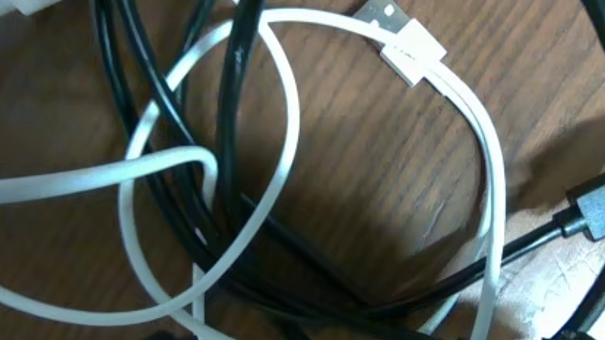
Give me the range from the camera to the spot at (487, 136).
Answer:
0.130 m
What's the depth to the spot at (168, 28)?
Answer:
0.142 m
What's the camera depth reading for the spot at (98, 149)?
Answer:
0.140 m
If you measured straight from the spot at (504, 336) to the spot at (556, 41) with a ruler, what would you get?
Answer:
0.089 m
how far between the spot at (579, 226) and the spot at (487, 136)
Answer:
0.035 m
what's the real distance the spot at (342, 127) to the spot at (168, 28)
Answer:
0.056 m
